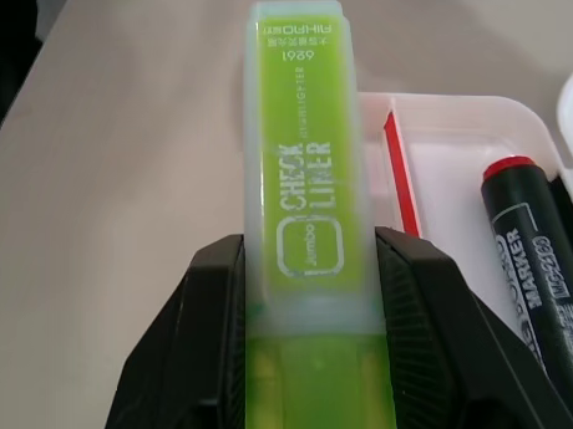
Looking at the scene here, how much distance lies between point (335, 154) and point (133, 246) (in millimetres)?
84

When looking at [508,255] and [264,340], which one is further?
[508,255]

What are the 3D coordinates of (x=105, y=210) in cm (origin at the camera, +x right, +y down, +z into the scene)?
(-6.0, -0.1, 16.1)

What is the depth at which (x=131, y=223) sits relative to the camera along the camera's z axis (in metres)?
0.159

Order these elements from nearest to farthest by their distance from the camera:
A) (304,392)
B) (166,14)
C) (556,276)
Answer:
(304,392), (556,276), (166,14)

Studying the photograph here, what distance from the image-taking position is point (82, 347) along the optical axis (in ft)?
0.447

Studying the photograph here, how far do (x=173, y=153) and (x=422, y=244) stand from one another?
0.112 meters

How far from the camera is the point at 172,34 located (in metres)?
0.213

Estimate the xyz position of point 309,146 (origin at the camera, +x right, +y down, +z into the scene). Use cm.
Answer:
(0.5, -1.4, 10.0)

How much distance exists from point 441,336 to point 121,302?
4.15 inches

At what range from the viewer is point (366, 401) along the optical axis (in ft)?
0.270

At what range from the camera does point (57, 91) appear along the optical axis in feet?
0.631

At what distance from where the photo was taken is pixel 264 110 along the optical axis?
0.104 metres

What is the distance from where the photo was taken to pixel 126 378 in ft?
0.205

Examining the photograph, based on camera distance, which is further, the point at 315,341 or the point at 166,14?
the point at 166,14

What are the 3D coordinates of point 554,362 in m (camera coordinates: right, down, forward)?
(0.068, 0.037, 0.125)

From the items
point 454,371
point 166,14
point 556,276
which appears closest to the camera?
point 454,371

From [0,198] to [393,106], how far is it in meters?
0.137

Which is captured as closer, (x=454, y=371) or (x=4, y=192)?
(x=454, y=371)

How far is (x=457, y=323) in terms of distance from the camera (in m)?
0.067

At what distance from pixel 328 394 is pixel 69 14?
0.702ft

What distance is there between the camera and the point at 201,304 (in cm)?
7.2

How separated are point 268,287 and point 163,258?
74 millimetres
